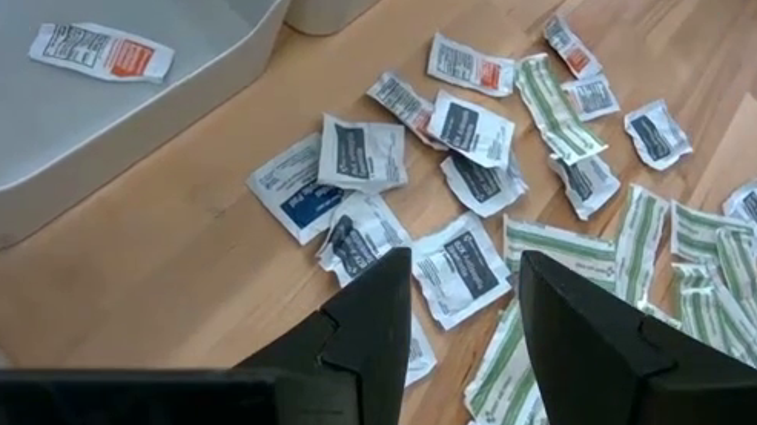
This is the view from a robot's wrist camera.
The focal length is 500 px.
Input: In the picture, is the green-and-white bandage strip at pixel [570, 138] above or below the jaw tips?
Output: above
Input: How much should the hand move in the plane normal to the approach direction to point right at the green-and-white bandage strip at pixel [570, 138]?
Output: 9.1 cm to the right, 2.7 cm down
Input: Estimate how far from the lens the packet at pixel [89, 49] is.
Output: 25.5 cm
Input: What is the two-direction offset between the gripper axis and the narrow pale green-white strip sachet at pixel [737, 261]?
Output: 22.6 cm to the right, 12.0 cm down
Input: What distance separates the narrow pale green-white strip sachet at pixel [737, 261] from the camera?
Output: 37.4 cm
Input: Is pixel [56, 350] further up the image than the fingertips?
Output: no
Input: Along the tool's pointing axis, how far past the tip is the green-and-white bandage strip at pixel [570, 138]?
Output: 24.5 cm
